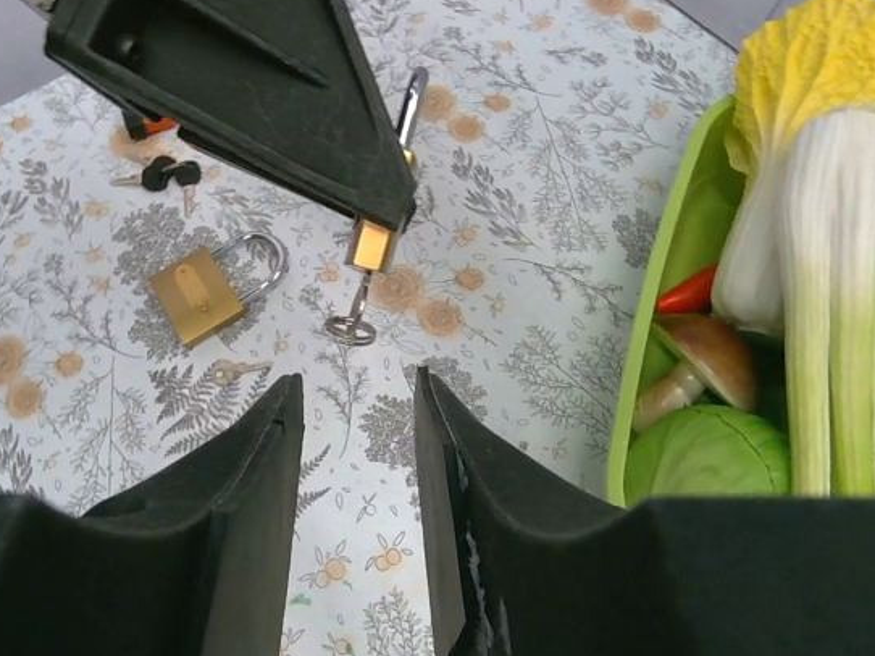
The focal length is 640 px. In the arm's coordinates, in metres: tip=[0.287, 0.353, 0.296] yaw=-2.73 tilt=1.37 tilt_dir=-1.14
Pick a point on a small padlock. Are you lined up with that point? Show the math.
Small padlock: at (200, 302)
Spot straight below the gripper: (405, 548)
Offset right in the picture ≈ -0.144 m
Offset up in the picture ≈ 0.169 m
Picture right, in the arm's axes = (cos(yaw), sin(yaw)) = (cos(-2.73), sin(-2.73)) = (-0.916, -0.400)
Picture up, in the arm's axes = (-sin(yaw), cos(yaw)) = (0.400, -0.916)
Move = offset right × picture right + offset up × picture up = -0.144 × (-0.916, -0.400) + 0.169 × (0.400, -0.916) = (0.200, -0.097) m
Target = tip + move = (0.287, 0.353) + (0.200, -0.097) = (0.487, 0.256) m
Length of the move = √(0.200² + (-0.097)²) = 0.222 m
Lined up (within 0.02 m)? 0.222 ≥ 0.02, so no
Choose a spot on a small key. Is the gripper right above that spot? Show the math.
Small key: at (155, 178)
Spot straight below the gripper: (405, 548)
Offset right in the picture ≈ -0.200 m
Offset up in the picture ≈ 0.291 m
Picture right, in the arm's axes = (cos(yaw), sin(yaw)) = (cos(-2.73), sin(-2.73)) = (-0.916, -0.400)
Picture up, in the arm's axes = (-sin(yaw), cos(yaw)) = (0.400, -0.916)
Move = offset right × picture right + offset up × picture up = -0.200 × (-0.916, -0.400) + 0.291 × (0.400, -0.916) = (0.300, -0.187) m
Target = tip + move = (0.287, 0.353) + (0.300, -0.187) = (0.587, 0.166) m
Length of the move = √(0.300² + (-0.187)²) = 0.354 m
Lined up (within 0.02 m)? 0.354 ≥ 0.02, so no
